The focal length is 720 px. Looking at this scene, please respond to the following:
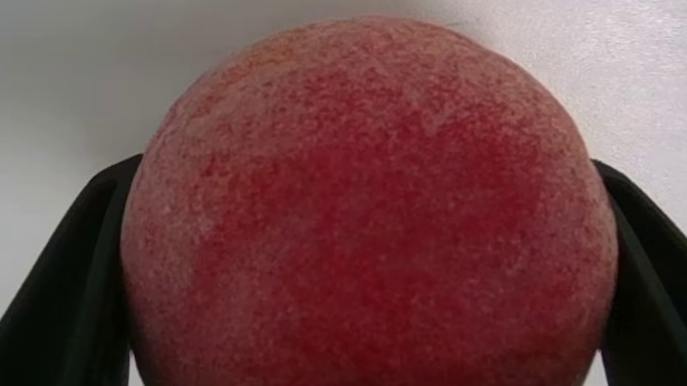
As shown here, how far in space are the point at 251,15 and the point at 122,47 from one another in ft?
0.08

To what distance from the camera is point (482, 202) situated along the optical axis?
81 mm

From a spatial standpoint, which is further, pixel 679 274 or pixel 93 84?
pixel 93 84

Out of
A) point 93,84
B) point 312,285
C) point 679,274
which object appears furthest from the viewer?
point 93,84

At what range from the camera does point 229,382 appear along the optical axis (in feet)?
0.25

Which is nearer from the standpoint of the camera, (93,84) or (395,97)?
(395,97)

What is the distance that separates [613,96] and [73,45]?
10.5 cm

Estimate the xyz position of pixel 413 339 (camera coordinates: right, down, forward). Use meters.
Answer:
(0.007, 0.015, 0.076)

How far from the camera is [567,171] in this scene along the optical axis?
8.8 cm

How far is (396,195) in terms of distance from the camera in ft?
0.26

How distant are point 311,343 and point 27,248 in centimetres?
10.3

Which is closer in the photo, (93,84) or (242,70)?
(242,70)

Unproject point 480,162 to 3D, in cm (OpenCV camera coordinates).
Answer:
(1.5, -0.3, 8.3)

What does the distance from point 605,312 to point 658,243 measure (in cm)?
2.0

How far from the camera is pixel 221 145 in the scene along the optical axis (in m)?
0.09

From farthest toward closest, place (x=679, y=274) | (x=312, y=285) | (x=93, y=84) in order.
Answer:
(x=93, y=84), (x=679, y=274), (x=312, y=285)

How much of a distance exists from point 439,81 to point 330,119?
0.01 meters

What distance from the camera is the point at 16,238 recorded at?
15.2 centimetres

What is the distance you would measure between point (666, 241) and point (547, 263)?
0.03m

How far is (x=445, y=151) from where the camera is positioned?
83 millimetres

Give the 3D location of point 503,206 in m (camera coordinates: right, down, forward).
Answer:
(0.018, 0.002, 0.082)

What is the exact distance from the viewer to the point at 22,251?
0.15 m

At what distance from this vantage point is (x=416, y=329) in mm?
76
